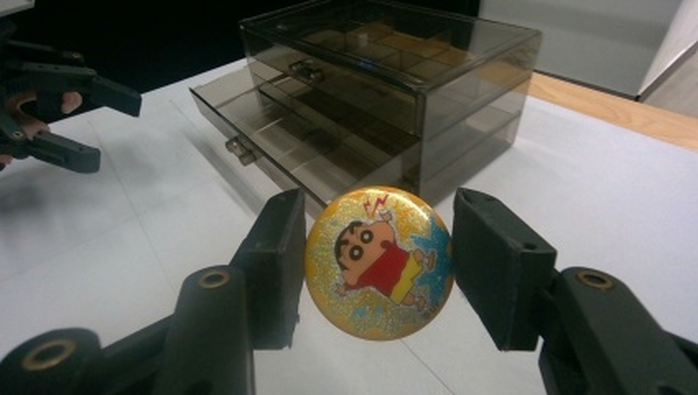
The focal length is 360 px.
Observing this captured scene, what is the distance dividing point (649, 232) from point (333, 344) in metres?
0.225

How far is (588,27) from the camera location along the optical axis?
132.0 cm

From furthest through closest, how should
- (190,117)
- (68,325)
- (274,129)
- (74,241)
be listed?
(190,117)
(274,129)
(74,241)
(68,325)

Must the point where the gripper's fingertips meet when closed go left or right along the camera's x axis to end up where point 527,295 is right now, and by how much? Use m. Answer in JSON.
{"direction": "right", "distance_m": 0.027}

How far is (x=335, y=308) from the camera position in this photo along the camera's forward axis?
0.085 m

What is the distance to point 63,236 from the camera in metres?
0.296

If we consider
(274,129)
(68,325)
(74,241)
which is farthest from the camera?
(274,129)

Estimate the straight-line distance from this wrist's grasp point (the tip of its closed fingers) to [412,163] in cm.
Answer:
13.0

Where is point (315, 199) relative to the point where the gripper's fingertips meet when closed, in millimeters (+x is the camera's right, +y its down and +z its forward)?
(-28, -5, 98)

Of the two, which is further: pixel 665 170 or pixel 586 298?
pixel 665 170

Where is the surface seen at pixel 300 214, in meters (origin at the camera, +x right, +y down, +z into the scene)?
(-0.012, 0.004, 0.091)

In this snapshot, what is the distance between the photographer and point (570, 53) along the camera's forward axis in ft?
4.609

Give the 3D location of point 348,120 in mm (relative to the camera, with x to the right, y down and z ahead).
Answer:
(0, -58, 271)

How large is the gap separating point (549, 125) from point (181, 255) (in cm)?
34.5

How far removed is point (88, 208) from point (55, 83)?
0.354 feet

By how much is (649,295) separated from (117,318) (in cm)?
33.2

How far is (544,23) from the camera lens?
1.399 m

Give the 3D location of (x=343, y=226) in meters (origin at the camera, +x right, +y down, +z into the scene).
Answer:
(-0.001, 0.007, 0.087)

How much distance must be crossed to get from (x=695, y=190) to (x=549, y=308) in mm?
297

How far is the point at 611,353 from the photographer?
0.050 metres

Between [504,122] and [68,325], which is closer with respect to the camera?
[68,325]

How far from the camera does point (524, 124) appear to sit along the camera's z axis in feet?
1.139

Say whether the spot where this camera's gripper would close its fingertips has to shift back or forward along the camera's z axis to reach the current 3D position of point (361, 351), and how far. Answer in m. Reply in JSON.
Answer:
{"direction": "forward", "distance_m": 0.091}

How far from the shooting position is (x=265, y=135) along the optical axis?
366mm

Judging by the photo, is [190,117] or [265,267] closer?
[265,267]

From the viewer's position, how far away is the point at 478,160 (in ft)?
0.942
